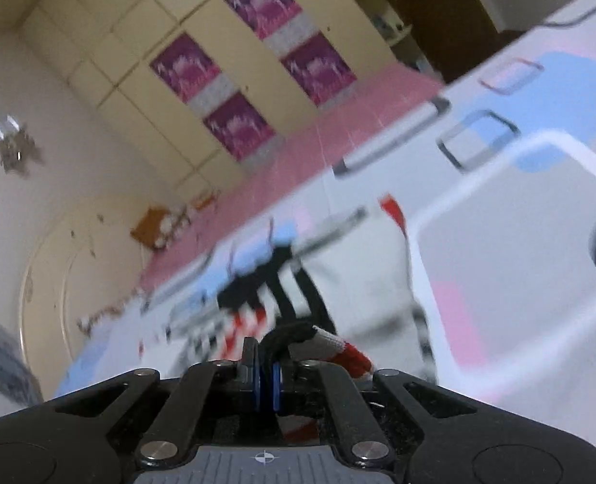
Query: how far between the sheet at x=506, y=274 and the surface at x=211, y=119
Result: Roughly 269.7 cm.
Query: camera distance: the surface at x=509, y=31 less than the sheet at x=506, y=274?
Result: no
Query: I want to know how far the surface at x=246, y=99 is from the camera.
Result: Depth: 258.4 cm.
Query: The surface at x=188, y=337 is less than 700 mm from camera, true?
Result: yes
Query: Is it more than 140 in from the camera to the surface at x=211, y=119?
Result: no
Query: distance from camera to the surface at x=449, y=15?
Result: Roughly 257.7 cm.
